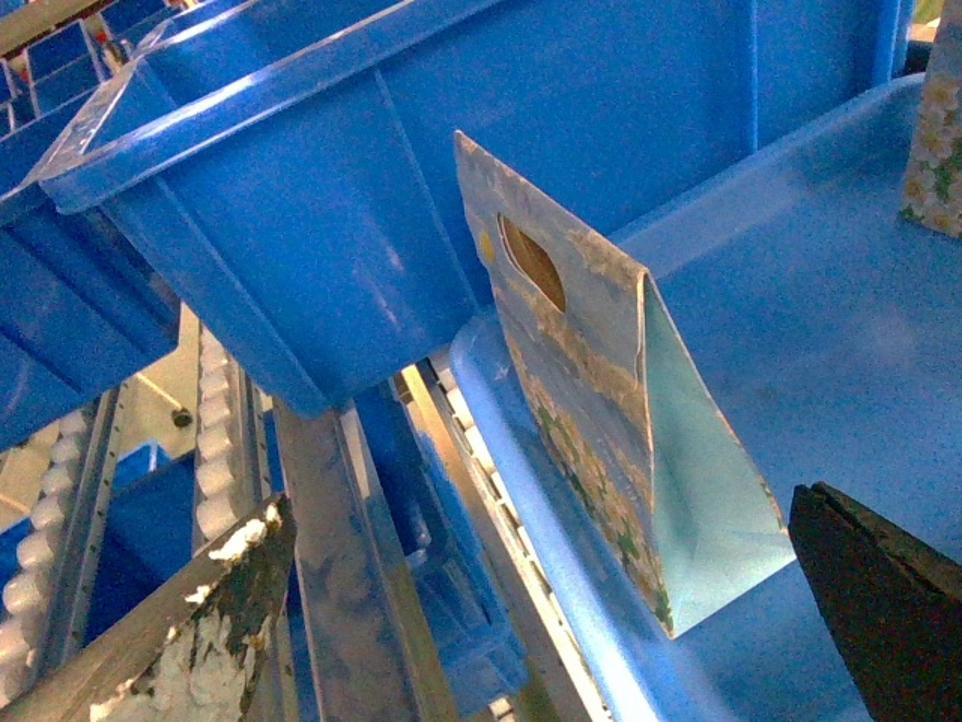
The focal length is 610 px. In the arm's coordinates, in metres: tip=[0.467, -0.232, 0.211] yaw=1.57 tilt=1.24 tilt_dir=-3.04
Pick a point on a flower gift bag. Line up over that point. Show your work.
Flower gift bag: at (636, 435)
Where the gripper would land: (643, 682)
Offset right in the image ≈ 0.015 m
Offset up in the image ≈ 0.039 m
Image right, in the arm's axes = (cos(yaw), sin(yaw)) = (cos(1.57), sin(1.57)) = (0.001, 1.000)
Image up, in the arm's axes = (-sin(yaw), cos(yaw)) = (-1.000, 0.001)
Move = offset right × image right + offset up × image up = 0.015 × (0.001, 1.000) + 0.039 × (-1.000, 0.001) = (-0.039, 0.015) m
New position = tip + move = (0.467, -0.232) + (-0.039, 0.015) = (0.428, -0.217) m
Length of the move = √((-0.039)² + 0.015²) = 0.042 m
Lined up before the move (within 0.02 m)? 0.042 ≥ 0.02, so no
